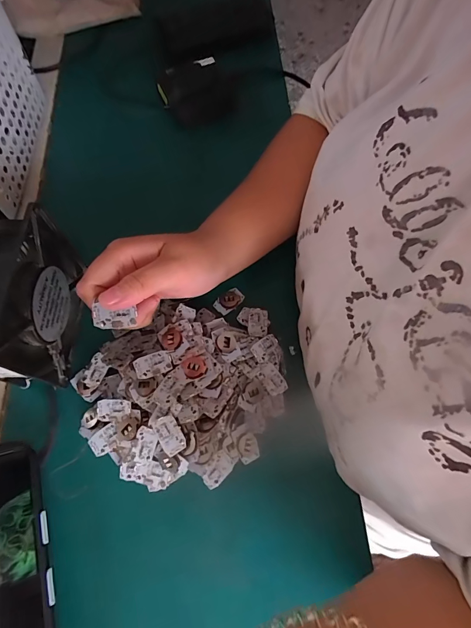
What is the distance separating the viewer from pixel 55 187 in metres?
0.416

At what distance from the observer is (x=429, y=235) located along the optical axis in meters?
0.206

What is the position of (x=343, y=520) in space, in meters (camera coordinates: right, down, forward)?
(0.084, 0.160, 0.285)

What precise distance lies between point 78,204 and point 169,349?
0.268 meters

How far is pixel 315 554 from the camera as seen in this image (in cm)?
27.5

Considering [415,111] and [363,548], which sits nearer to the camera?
[415,111]

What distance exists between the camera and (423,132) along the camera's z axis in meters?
0.200

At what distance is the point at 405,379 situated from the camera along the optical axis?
195mm

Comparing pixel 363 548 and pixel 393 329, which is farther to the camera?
pixel 363 548

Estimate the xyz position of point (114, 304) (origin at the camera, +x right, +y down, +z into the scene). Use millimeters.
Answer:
(-79, -6, 229)

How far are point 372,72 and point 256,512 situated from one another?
34.7 centimetres

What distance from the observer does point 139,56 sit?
1.472ft

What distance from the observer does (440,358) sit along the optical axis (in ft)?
0.598

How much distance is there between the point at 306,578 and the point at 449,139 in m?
0.303

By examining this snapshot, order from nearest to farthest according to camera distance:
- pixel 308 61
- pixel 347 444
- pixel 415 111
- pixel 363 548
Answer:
1. pixel 415 111
2. pixel 347 444
3. pixel 363 548
4. pixel 308 61

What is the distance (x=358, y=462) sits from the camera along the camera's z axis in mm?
237

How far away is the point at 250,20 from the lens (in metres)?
0.480

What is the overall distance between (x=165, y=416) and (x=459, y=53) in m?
0.295

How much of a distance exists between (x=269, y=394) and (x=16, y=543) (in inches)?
8.44

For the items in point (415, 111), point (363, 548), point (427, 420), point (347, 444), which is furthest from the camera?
point (363, 548)

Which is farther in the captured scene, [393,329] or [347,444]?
[347,444]

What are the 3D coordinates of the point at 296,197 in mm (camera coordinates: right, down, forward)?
(53, -102, 309)

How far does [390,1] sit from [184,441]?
0.347m
